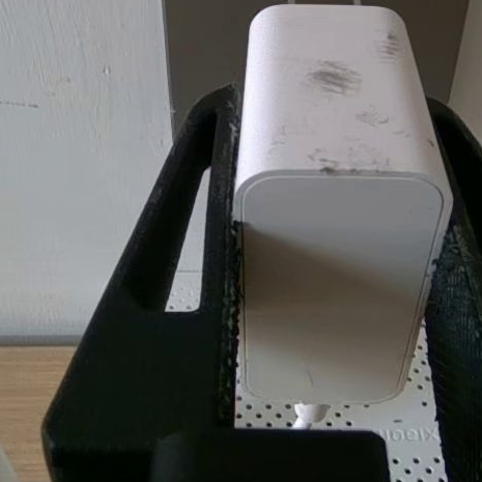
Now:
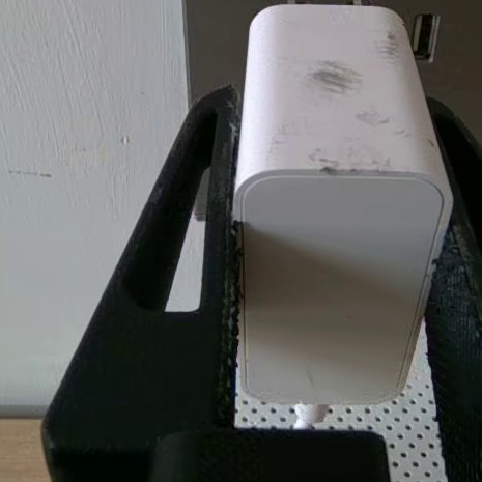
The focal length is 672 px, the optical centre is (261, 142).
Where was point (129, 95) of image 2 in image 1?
[109, 26]
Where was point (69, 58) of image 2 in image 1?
out of view
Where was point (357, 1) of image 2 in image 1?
out of view
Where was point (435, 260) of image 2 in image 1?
on the gripper
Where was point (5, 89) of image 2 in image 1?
out of view
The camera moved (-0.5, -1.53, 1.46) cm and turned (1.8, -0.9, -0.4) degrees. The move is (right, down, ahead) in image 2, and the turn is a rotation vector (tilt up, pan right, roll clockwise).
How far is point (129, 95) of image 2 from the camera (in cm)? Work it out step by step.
Match in image 1: (109, 26)
Lens distortion: small
Corrected for the turn = (109, 26) rotated by (-1.8, 0.9, 0.4) degrees = (122, 47)
Shift in y = 47 - 95 = -48 px
Pixels from centre = 47 - 142 = -95 px
Depth = (focal length · move down - pixels from centre · move ahead) / shift = (672 · (-1.53) - (-95) · 1.46) / (-48) = (-1028.16 - (-138.7)) / (-48) = -889.46 / (-48) = 18.5 cm
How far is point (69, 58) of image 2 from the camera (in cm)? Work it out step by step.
Match in image 1: out of view, so can't triangulate
Depth by eye ≈ 17.6 cm
